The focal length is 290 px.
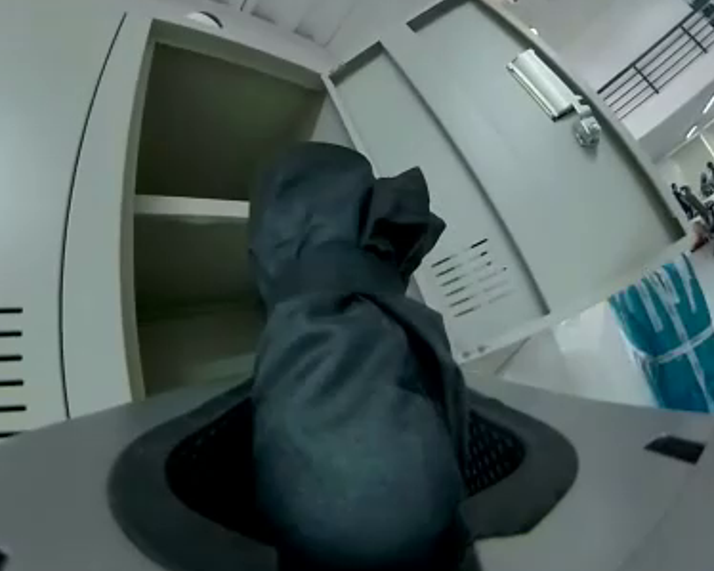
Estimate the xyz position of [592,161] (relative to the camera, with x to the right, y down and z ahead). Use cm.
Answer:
(23.2, -10.9, 22.0)

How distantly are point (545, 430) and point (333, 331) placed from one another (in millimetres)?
65

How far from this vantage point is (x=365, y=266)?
101 millimetres

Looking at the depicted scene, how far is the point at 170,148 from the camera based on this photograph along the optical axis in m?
0.341

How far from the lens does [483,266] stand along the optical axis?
271 millimetres

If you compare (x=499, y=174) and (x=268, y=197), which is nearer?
(x=268, y=197)

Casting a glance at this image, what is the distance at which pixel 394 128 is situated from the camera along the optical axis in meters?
0.315

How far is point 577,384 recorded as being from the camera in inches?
18.71

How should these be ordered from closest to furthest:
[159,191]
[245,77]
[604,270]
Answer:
[604,270] < [245,77] < [159,191]

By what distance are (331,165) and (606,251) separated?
0.848 ft

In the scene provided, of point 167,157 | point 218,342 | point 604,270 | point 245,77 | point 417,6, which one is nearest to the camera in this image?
point 604,270

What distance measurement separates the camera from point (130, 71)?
0.509 ft

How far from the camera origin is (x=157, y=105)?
0.272m

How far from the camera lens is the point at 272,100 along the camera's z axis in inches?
13.73

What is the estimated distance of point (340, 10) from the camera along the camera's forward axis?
103.2 centimetres

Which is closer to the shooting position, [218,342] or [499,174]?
[499,174]

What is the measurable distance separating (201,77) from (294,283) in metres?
0.349

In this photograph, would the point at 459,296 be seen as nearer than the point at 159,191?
Yes

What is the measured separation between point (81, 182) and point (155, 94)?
0.789 feet

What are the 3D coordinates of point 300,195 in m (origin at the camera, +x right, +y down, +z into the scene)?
(-0.022, -0.035, 0.109)

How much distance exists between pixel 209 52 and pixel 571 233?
0.440m

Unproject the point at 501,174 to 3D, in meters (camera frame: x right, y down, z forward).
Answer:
(0.144, -0.105, 0.255)

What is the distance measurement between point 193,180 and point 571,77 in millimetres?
549
